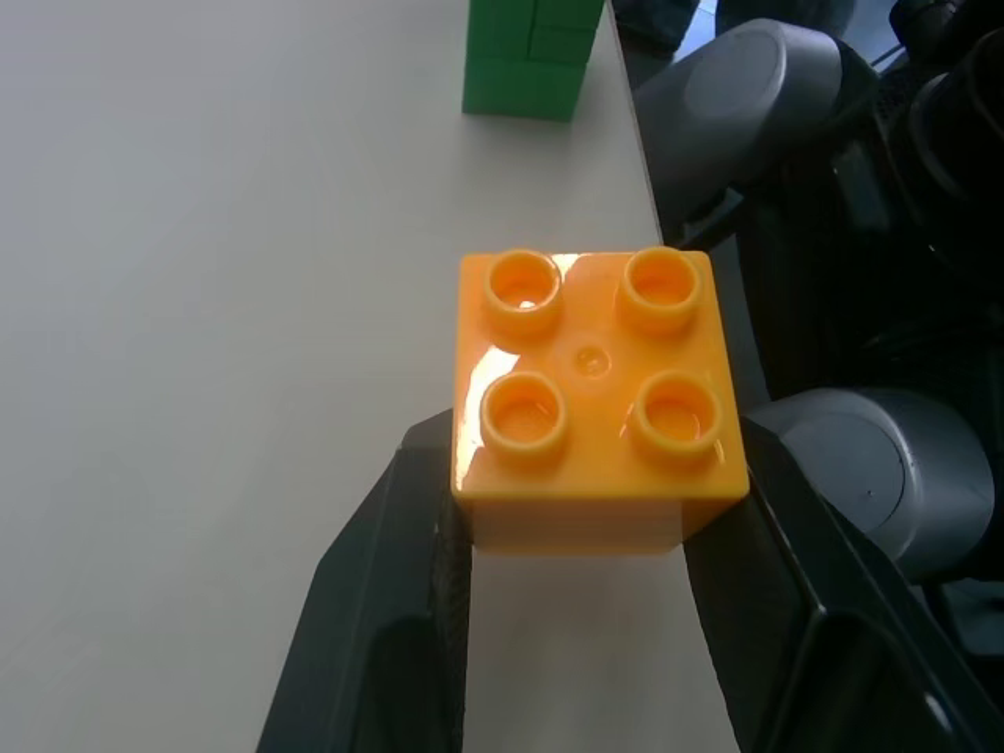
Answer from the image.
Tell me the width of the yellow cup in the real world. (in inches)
I don't see any yellow cup in this image.
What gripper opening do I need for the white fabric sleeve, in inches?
No white fabric sleeve in view, so I can't say.
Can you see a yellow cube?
Yep
